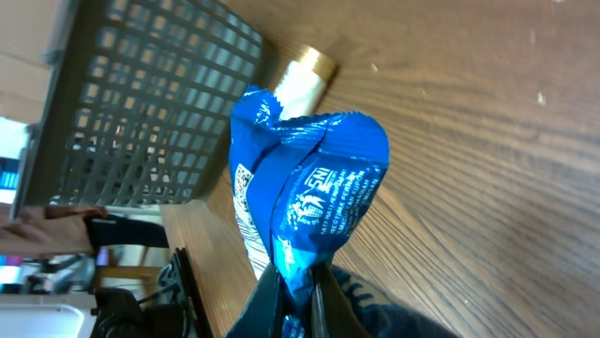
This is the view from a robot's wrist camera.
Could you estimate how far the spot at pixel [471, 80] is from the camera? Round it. 10 inches.
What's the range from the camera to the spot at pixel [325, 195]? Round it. 3 inches.
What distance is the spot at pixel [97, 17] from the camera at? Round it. 13 inches.
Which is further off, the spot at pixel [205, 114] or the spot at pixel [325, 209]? The spot at pixel [205, 114].
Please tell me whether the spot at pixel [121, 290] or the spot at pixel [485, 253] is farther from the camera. The spot at pixel [121, 290].
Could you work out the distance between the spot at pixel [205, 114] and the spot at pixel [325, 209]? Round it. 17 inches.
